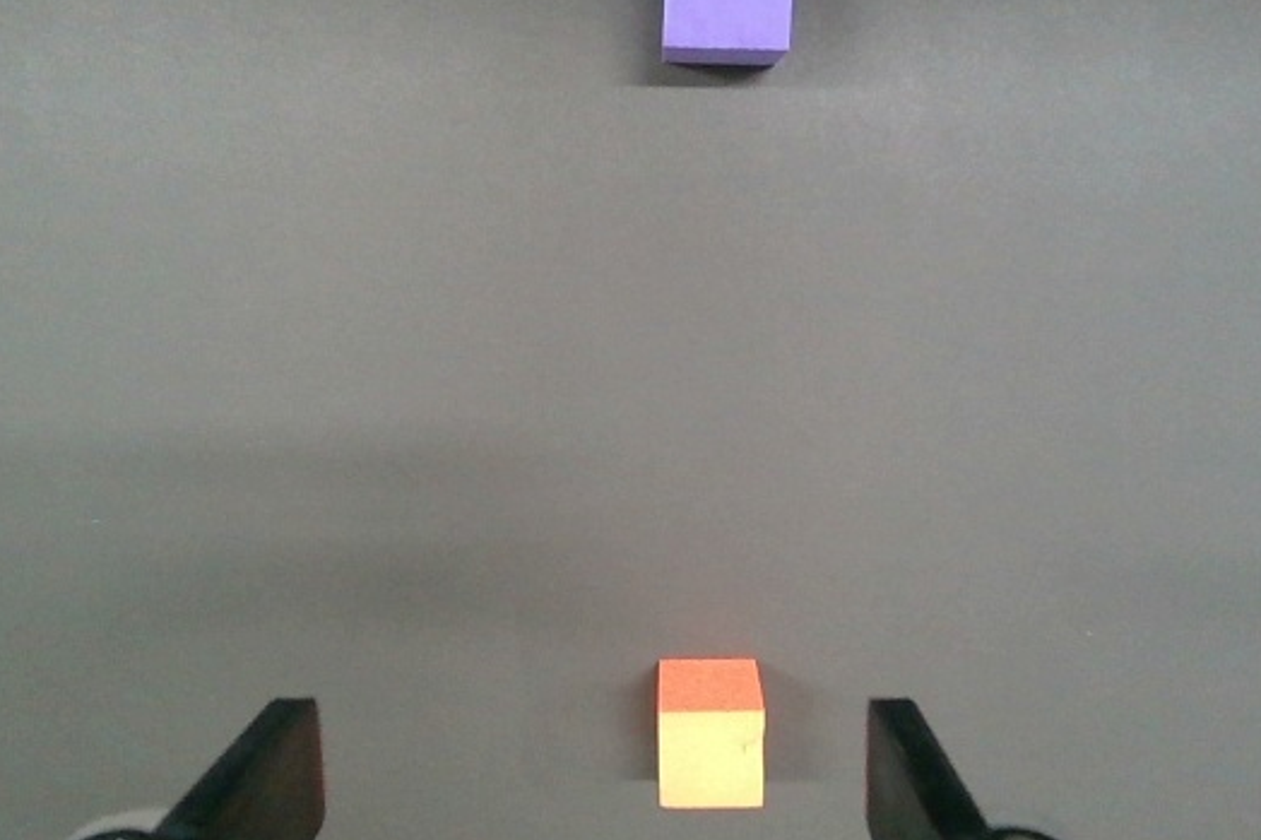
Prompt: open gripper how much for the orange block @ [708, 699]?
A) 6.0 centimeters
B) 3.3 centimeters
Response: A

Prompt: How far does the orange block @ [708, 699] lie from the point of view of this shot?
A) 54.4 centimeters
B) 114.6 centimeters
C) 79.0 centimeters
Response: A

